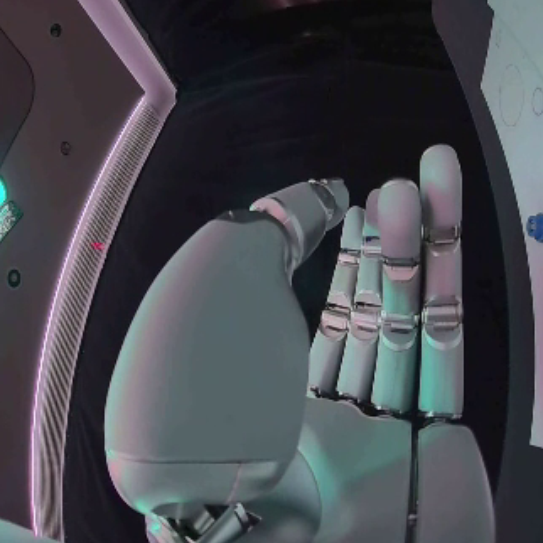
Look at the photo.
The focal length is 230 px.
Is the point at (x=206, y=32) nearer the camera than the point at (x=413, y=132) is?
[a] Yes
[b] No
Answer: b
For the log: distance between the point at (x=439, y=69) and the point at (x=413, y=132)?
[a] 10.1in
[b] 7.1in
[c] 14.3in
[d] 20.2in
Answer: c
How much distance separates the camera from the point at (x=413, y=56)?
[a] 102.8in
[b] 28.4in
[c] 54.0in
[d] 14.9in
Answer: b
